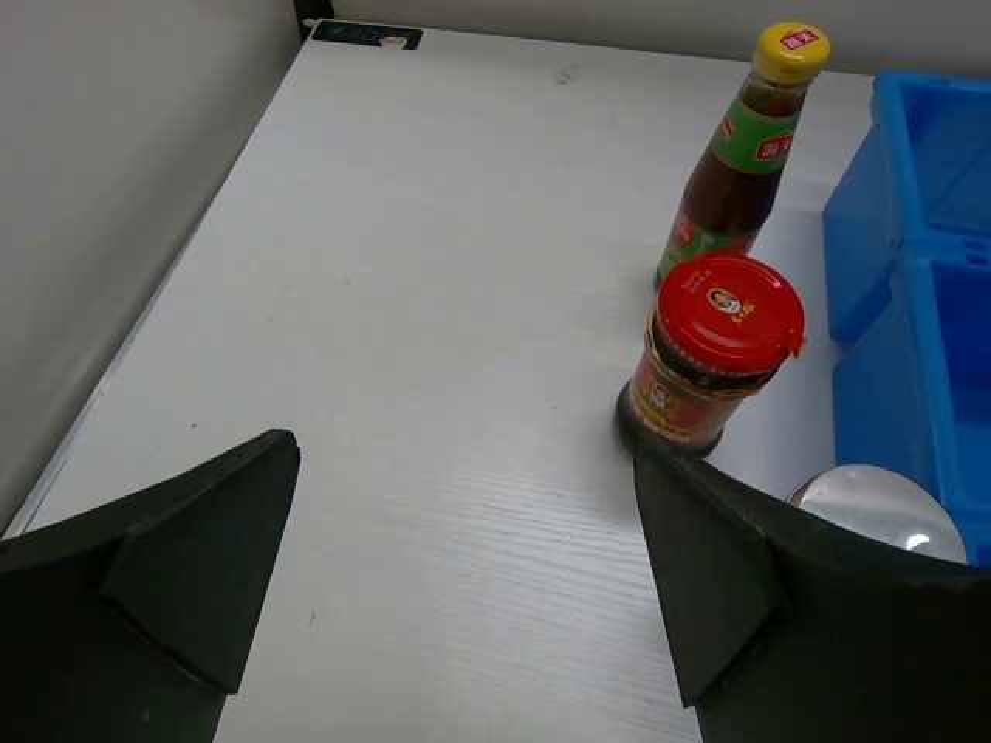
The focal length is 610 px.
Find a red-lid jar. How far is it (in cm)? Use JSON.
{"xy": [728, 318], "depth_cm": 27.1}
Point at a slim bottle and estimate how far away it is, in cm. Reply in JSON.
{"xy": [731, 189], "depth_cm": 34.2}
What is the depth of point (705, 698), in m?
0.100
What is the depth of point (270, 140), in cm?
54.0
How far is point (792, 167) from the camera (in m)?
0.509
